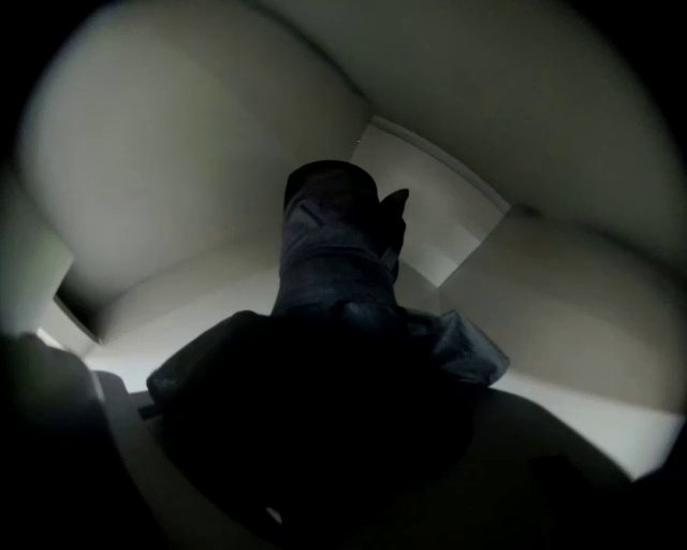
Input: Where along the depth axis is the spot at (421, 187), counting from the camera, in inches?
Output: 9.8 inches, roughly.
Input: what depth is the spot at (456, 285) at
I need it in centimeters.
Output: 25.0 centimeters, roughly.
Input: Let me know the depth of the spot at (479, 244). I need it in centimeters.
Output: Around 24.4 centimeters.
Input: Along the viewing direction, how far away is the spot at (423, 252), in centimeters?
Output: 30.0 centimeters, roughly.
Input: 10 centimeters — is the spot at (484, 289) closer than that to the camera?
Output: No.
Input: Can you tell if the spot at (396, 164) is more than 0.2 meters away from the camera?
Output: Yes.
